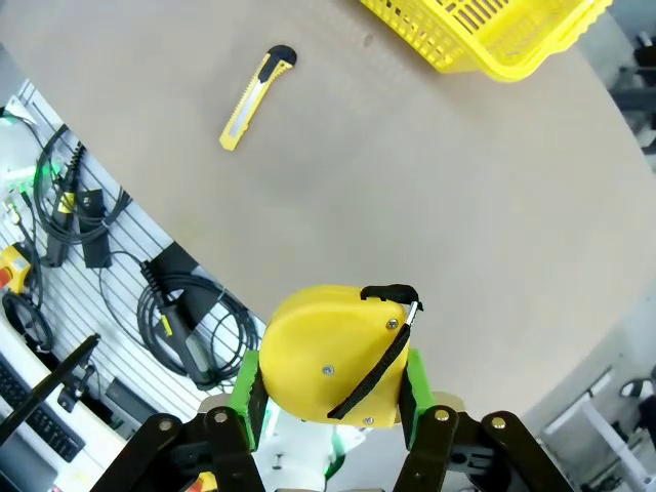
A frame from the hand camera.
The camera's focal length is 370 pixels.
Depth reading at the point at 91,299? 64.9 cm
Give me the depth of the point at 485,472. 8.6 cm
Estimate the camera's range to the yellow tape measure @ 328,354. 12.3 cm
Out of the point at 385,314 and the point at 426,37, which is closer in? the point at 385,314
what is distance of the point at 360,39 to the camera 39.9 cm
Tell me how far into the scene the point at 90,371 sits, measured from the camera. 62.2 cm
